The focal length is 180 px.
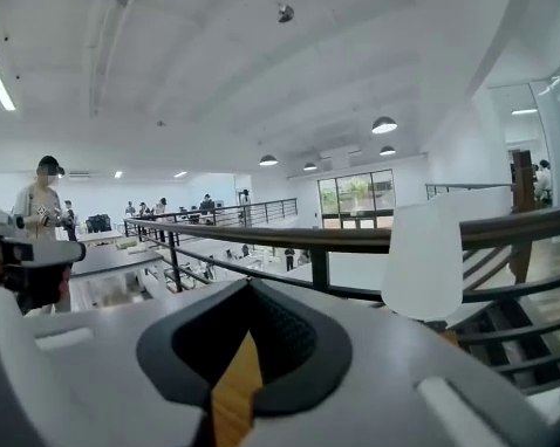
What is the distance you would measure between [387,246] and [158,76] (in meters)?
3.878

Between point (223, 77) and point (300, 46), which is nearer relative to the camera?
point (300, 46)

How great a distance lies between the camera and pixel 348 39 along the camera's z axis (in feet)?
6.099

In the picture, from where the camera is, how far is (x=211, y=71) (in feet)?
7.530

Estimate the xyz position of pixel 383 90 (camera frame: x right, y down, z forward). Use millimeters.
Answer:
(2531, -2957, 3163)

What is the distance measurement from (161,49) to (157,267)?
9.927 feet

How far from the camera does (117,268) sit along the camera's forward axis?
1.000m

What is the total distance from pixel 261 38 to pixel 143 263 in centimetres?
327.8

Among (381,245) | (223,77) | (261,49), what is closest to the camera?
(381,245)

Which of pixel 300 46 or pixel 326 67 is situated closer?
pixel 300 46

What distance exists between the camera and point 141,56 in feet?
4.772

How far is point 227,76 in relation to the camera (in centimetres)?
251.9

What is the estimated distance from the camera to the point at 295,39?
1.863 m

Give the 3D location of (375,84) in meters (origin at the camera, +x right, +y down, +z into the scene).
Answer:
(2.235, -2.956, 3.002)

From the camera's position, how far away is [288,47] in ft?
6.662

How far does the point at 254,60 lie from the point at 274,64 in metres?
0.394

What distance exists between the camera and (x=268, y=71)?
2.589m

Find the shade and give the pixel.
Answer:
[425, 259]
